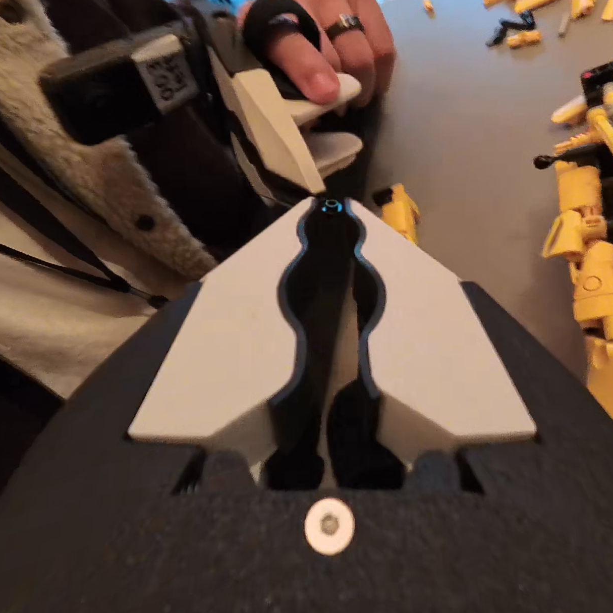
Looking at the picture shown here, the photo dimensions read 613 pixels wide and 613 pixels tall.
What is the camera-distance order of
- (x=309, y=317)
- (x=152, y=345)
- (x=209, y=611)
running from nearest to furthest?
(x=209, y=611)
(x=152, y=345)
(x=309, y=317)

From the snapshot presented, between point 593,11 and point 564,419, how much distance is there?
0.341 meters

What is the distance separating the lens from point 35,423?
0.910 feet

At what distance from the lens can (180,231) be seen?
1.085 ft

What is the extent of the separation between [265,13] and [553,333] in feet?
0.639

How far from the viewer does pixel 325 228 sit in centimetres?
13.7

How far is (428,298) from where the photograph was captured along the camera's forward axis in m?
0.089

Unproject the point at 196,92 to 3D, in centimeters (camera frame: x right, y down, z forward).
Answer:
(-7.1, -14.1, 25.1)

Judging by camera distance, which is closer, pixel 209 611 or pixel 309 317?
pixel 209 611

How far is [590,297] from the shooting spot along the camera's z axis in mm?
136

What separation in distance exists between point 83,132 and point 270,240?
0.182m

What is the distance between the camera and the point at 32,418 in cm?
27.7

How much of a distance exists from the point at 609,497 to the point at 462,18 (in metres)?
0.445

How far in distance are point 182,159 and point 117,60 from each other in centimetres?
13.0

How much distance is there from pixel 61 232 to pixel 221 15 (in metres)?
0.204

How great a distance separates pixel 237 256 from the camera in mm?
105

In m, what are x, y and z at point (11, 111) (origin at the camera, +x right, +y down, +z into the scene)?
(-0.191, -0.130, 0.263)

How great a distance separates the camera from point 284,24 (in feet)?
0.544

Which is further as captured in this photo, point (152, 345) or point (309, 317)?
point (309, 317)

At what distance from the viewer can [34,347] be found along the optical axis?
0.280 m

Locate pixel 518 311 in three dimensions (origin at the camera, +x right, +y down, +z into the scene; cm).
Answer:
(10.7, 0.1, 19.8)

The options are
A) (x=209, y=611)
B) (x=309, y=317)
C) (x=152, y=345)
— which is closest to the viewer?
(x=209, y=611)
